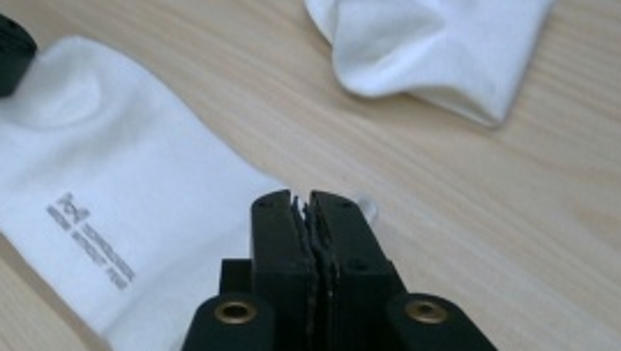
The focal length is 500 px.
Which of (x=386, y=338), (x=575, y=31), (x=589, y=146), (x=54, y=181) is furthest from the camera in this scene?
(x=575, y=31)

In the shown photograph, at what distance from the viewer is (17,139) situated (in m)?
0.174

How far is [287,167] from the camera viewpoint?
0.192 meters

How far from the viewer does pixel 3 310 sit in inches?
6.02

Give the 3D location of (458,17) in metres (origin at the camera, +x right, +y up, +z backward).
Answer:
(0.061, 0.066, -0.222)

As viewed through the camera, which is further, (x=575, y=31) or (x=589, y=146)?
(x=575, y=31)

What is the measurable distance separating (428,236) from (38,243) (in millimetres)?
134

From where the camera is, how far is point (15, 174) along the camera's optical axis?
170 millimetres

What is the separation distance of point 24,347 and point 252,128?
114 mm

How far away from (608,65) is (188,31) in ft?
0.606

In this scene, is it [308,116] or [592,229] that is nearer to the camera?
[592,229]

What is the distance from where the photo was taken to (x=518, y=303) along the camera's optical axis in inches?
6.49

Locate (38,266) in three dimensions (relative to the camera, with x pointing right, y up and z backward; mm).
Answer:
(-92, -31, -158)

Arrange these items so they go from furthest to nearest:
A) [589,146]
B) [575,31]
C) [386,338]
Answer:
[575,31] > [589,146] > [386,338]

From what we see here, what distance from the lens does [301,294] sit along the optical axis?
2.92 inches

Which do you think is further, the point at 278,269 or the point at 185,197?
the point at 185,197

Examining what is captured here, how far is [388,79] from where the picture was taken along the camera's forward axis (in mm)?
203

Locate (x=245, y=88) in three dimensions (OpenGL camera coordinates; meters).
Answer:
(-0.028, 0.037, -0.215)

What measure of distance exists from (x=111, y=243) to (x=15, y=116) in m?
0.063

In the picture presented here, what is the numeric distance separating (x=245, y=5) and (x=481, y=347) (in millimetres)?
217

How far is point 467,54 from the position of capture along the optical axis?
8.25 inches

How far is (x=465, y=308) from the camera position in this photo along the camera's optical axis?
0.535ft

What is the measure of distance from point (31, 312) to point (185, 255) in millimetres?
54
